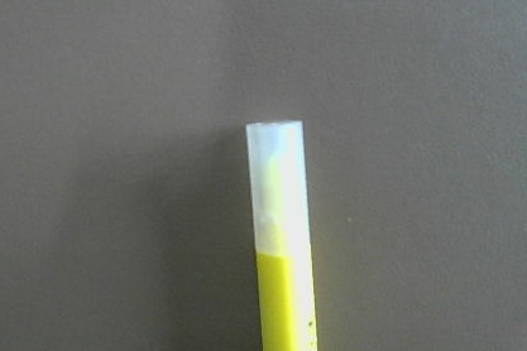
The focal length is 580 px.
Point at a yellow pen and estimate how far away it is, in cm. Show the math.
Position in the image: (276, 150)
Edges: (258, 280), (310, 276)
Size in the image = sqrt((310 - 258)**2 + (280 - 276)**2) = 52 px
Physical size ~ 1.5 cm
Depth = focal length * physical size / size in the image = 580 * 1.5 / 52 = 16.7 cm
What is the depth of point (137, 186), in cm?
16.9
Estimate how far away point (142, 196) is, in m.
0.169
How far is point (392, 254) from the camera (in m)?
0.171
